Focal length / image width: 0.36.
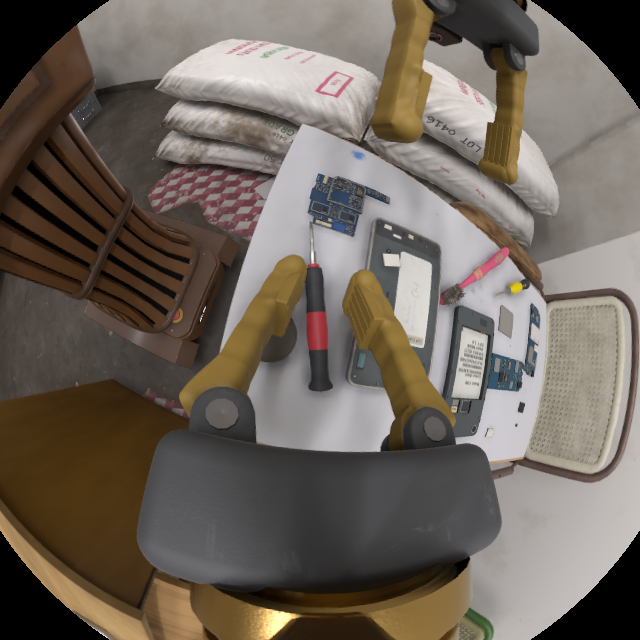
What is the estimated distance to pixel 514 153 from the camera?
80 millimetres

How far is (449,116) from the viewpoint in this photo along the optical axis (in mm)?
350

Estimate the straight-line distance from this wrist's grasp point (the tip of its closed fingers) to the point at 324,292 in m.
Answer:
0.04

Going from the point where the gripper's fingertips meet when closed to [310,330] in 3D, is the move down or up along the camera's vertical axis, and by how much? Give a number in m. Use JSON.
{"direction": "down", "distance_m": 0.028}

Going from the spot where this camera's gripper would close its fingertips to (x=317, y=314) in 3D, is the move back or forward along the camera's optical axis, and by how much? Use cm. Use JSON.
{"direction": "forward", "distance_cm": 2.4}

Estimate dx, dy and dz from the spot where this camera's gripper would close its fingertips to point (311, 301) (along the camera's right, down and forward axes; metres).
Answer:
(-0.009, 0.008, 0.026)

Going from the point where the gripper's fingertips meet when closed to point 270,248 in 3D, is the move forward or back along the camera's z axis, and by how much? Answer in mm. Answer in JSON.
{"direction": "forward", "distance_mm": 37}

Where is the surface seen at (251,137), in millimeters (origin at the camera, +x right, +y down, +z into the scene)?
(-247, -659, 625)

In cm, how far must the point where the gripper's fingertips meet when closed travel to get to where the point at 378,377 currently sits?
8.8

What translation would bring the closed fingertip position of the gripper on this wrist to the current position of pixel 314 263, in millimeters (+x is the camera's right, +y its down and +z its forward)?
(-7, -20, 31)

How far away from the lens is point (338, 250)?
18.4cm

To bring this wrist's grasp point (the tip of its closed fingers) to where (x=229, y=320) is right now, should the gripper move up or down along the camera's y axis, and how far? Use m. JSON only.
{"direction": "down", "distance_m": 0.021}

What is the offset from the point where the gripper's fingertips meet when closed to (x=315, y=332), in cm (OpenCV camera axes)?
(-0.6, 3.0, 2.3)

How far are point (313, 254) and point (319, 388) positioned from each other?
0.10 meters

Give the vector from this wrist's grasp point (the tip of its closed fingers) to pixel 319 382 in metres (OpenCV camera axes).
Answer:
(-0.004, 0.064, 0.020)

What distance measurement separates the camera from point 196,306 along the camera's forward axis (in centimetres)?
60.6

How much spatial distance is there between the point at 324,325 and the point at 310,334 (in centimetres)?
1.1

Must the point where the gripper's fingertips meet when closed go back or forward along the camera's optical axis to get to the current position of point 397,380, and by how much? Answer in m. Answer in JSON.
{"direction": "back", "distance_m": 0.047}

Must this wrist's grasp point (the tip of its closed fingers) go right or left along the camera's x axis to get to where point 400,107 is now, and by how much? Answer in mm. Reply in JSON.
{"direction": "right", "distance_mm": 31}
